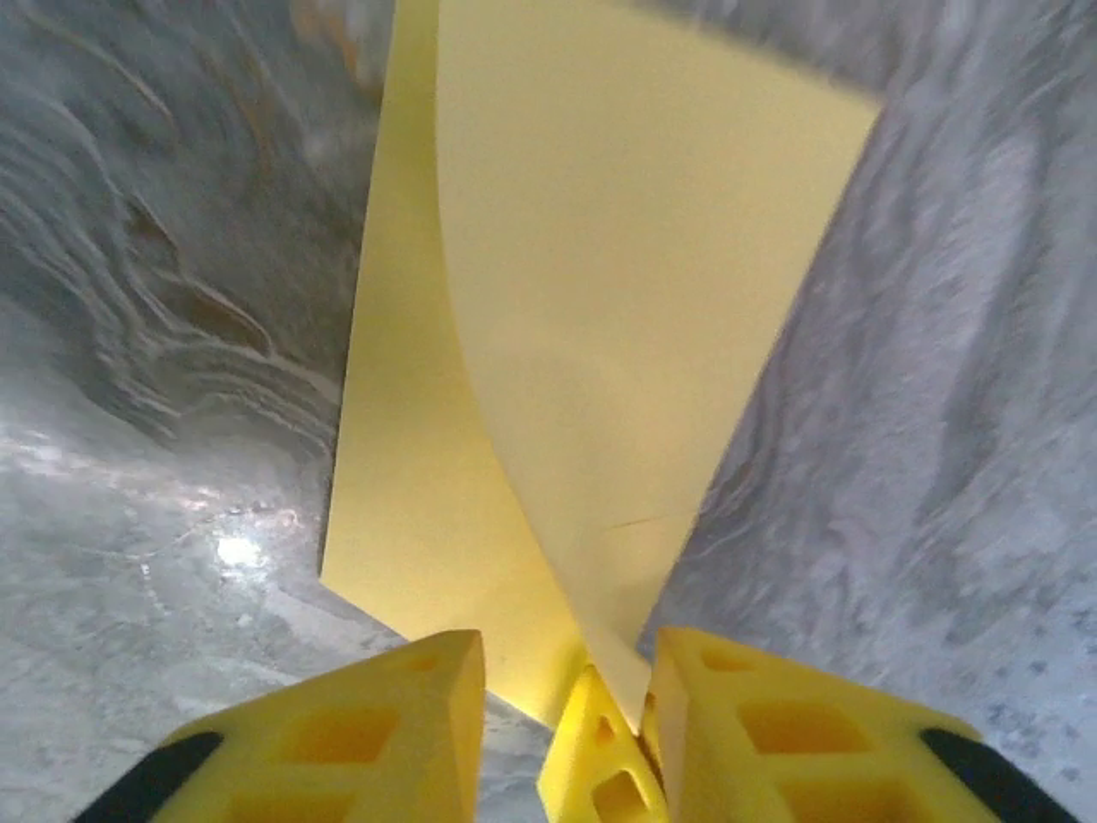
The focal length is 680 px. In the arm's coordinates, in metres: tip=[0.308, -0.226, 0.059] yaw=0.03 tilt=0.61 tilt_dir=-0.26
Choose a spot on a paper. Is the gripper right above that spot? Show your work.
Paper: at (626, 180)
Where the gripper would land: (431, 489)
Offset right in the picture ≈ 0.038 m
Offset up in the picture ≈ 0.051 m
Picture right, in the arm's axes = (cos(yaw), sin(yaw)) = (cos(0.03), sin(0.03)) = (1.000, 0.030)
Picture up, in the arm's axes = (-sin(yaw), cos(yaw)) = (-0.030, 1.000)
Move = offset right · picture right + offset up · picture up = 0.038 · (1.000, 0.030) + 0.051 · (-0.030, 1.000) = (0.036, 0.052) m
Goal = tip + move = (0.308, -0.226) + (0.036, 0.052) = (0.344, -0.174) m
Distance to move = √(0.036² + 0.052²) = 0.063 m
Lined up (within 0.02 m)? 0.063 ≥ 0.02, so no
